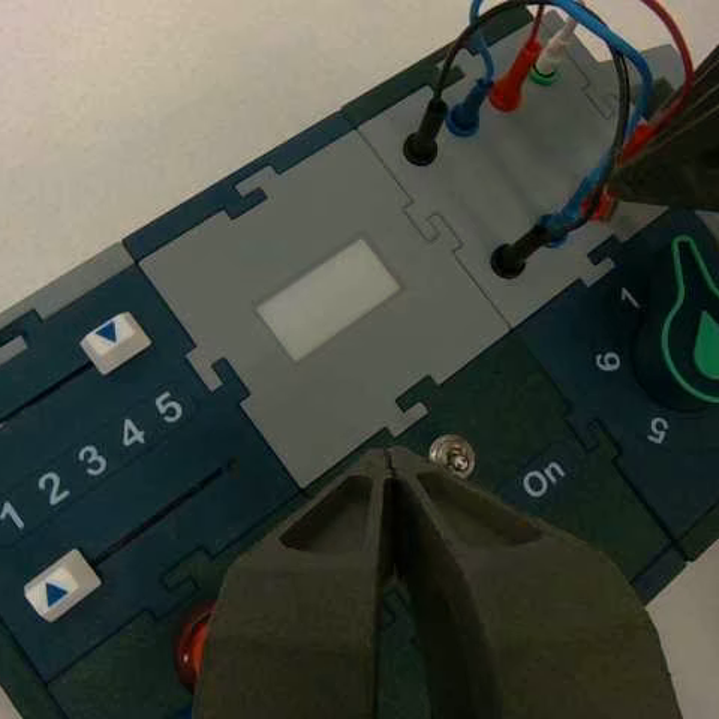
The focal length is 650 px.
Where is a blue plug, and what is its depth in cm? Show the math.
Position in the image: (465, 119)
Endpoints: (458, 135), (476, 81)
Size in pixels = √((476 - 458)² + (135 - 81)²) = 57 px
True size ≈ 2.2 cm
Depth = focal length × true size / size in pixels = 650 × 2.2 / 57 = 25.1 cm
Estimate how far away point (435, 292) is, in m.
0.24
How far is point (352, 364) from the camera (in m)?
0.23
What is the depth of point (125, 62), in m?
0.34
